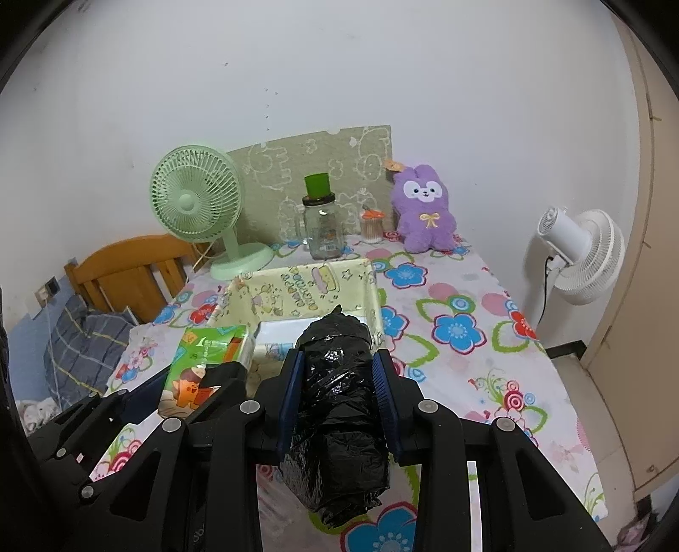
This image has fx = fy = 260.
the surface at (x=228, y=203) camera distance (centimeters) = 46.0
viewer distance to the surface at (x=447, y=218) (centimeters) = 52.5
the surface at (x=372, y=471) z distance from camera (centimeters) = 7.5
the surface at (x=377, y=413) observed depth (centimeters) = 9.4
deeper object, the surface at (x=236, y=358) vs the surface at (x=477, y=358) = surface at (x=477, y=358)
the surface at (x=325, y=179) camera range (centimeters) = 50.2
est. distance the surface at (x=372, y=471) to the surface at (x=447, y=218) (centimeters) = 55.3
